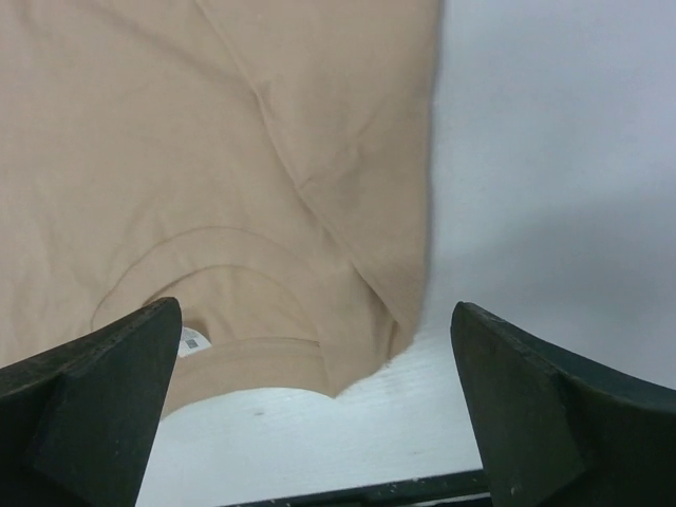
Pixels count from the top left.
<question>How far off is the collar located at (239, 349) from whoever took this picture? Answer in cm. Format: JSON</question>
<answer>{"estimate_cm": 27.2}</answer>
<question>What's the camera depth reading for the spot at (555, 245)? Answer in cm. Format: JSON</question>
<answer>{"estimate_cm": 23.0}</answer>
<question>If you measured from the camera, would the spot at (50, 367) or the spot at (407, 143) be closer? Format: JSON</question>
<answer>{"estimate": "spot at (50, 367)"}</answer>
<question>Which of the spot at (127, 438) and the spot at (561, 198) is at the front, depth-wise? Format: JSON</question>
<answer>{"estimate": "spot at (127, 438)"}</answer>
